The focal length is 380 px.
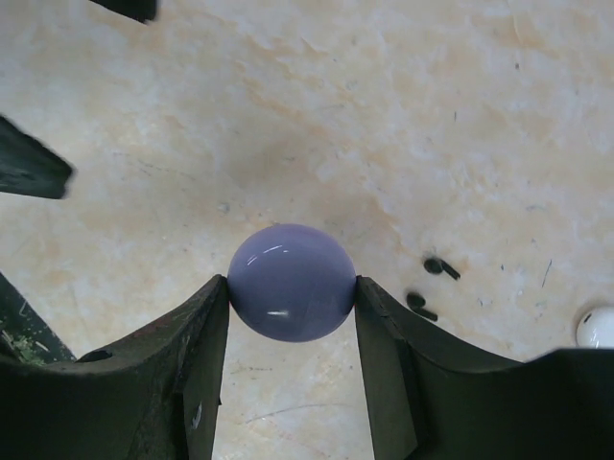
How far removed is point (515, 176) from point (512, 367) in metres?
0.318

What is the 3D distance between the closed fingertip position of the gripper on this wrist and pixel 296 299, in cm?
1.5

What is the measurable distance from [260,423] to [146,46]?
12.50 inches

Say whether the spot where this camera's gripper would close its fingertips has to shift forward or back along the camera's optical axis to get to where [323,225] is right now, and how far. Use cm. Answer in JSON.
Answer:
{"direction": "forward", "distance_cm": 15.6}

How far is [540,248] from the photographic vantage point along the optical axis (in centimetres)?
31.3

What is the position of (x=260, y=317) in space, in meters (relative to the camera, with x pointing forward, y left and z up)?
(0.138, 0.017, -0.031)

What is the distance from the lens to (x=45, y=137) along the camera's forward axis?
29.7cm

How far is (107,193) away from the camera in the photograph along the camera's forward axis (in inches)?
11.71

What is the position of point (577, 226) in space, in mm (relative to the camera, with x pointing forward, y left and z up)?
(316, -229, 5)

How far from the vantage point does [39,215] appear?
0.965 feet

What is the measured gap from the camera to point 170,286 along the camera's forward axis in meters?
0.297

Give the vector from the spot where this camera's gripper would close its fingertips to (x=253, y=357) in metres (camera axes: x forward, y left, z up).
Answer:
(0.148, 0.038, -0.079)

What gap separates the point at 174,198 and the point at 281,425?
0.656 ft

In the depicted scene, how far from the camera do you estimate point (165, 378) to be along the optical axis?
73mm

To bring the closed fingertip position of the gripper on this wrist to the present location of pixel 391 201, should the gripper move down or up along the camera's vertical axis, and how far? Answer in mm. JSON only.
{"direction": "up", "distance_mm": 46}

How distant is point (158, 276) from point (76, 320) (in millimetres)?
73

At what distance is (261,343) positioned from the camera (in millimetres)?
298

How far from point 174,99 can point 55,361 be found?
23.0cm

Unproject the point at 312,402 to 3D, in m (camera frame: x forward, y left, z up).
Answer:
(0.298, -0.004, -0.135)

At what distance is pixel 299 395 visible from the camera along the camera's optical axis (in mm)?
298

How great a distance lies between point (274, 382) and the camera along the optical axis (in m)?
0.297

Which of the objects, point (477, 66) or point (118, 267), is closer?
point (118, 267)

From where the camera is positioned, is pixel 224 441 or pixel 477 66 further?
pixel 477 66

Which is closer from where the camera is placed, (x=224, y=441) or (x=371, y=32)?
(x=224, y=441)

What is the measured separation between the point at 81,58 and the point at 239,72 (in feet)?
0.420
